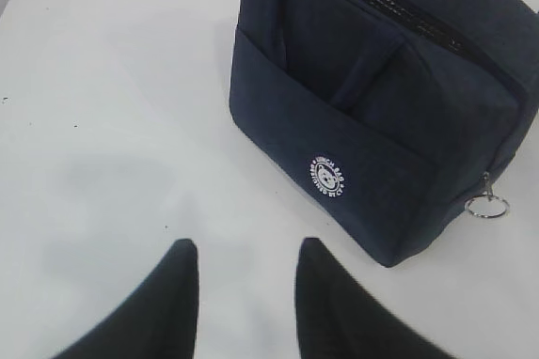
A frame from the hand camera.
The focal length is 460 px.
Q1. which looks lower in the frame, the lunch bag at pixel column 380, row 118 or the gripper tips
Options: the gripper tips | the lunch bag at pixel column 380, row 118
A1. the gripper tips

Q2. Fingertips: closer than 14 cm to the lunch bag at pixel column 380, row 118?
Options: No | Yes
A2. No

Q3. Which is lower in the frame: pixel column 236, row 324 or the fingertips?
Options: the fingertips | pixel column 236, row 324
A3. pixel column 236, row 324

